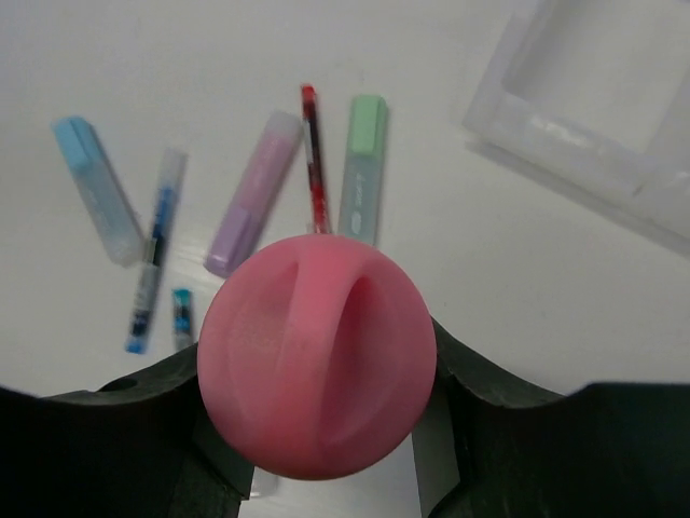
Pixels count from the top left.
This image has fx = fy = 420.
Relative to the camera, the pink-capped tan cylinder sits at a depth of 7.2 cm.
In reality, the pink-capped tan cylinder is 4.6 cm wide.
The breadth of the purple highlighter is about 2.4 cm.
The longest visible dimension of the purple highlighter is 12.0 cm.
